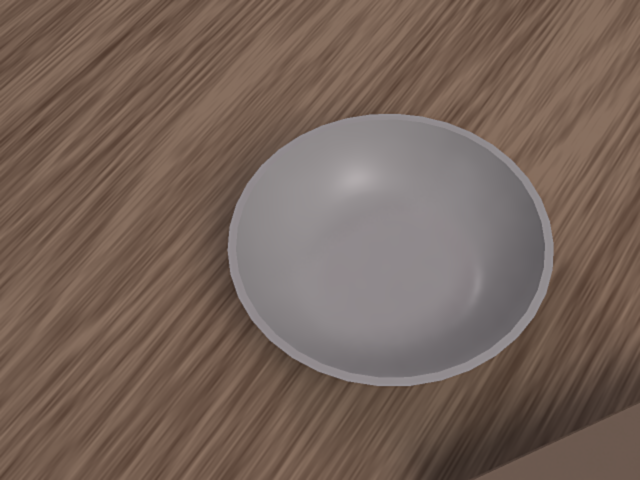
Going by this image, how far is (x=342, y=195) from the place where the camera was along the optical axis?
0.340 meters

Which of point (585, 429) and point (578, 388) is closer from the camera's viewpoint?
point (585, 429)

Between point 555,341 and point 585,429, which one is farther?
point 555,341

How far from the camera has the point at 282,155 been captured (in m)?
0.326

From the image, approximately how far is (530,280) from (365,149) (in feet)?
0.281

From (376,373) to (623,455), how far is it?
0.081 m

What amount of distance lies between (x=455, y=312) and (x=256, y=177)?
0.090m

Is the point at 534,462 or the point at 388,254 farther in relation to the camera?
the point at 388,254

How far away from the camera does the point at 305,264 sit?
1.073 ft

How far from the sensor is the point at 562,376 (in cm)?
30.1

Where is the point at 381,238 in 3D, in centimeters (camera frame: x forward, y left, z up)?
(33.2, -2.4, 0.1)

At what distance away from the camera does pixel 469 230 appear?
32.9 centimetres

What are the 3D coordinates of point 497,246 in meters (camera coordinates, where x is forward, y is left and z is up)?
(0.320, -0.067, -0.002)

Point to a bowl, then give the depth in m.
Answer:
(390, 250), 0.329 m

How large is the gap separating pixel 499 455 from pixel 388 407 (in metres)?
0.041

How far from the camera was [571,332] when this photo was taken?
1.019ft

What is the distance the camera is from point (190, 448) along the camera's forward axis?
294mm

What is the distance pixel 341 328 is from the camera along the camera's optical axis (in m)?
0.312
